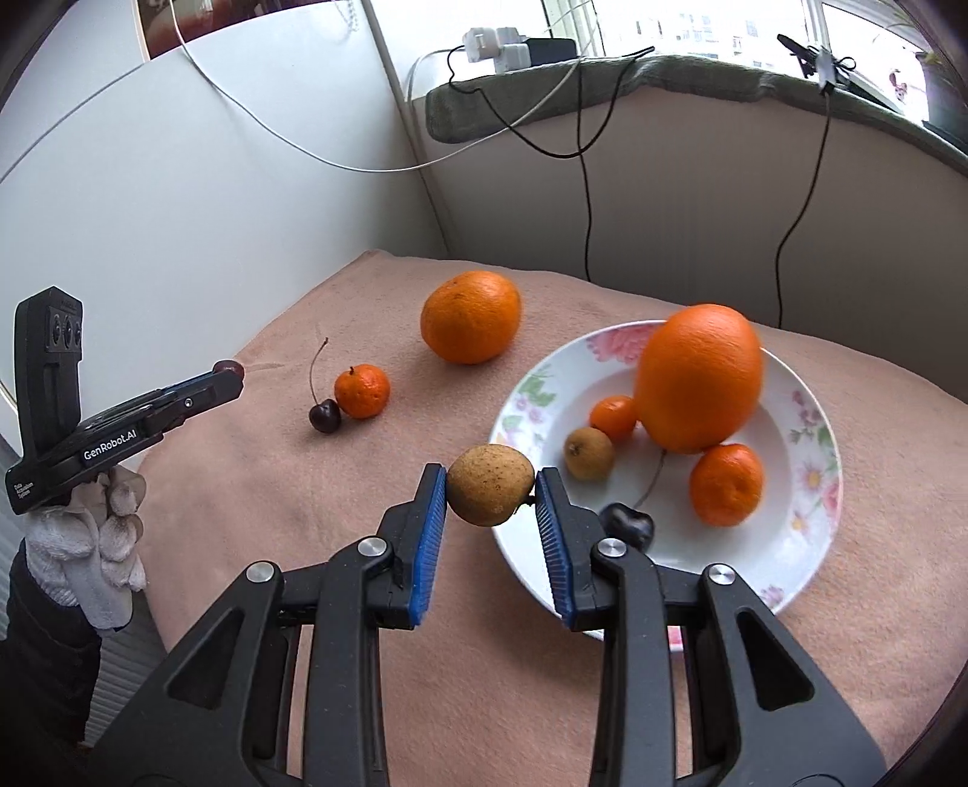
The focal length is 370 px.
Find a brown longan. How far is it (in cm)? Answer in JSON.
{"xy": [490, 483], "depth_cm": 11.2}
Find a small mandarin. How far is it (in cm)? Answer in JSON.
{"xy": [362, 391], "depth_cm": 24.4}
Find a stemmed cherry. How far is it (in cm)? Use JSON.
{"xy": [324, 415], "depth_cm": 25.0}
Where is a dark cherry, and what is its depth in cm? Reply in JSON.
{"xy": [630, 524], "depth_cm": 13.8}
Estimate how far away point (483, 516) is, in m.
0.111
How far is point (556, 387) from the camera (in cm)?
20.3
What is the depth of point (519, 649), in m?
0.131
